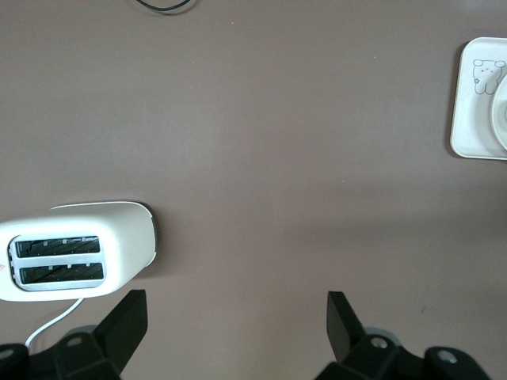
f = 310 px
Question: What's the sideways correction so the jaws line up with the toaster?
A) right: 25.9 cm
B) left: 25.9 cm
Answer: B) left: 25.9 cm

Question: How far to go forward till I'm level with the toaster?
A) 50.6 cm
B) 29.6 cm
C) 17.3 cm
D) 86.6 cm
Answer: B) 29.6 cm

